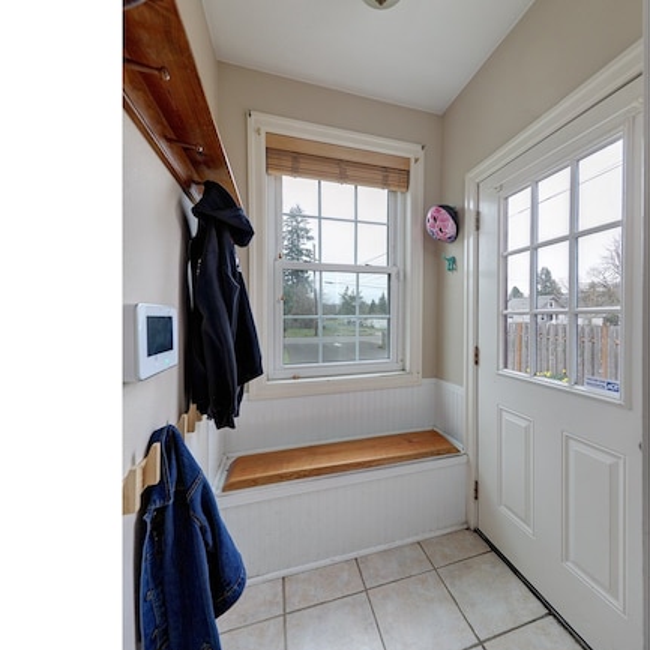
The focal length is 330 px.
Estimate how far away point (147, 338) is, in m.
0.641
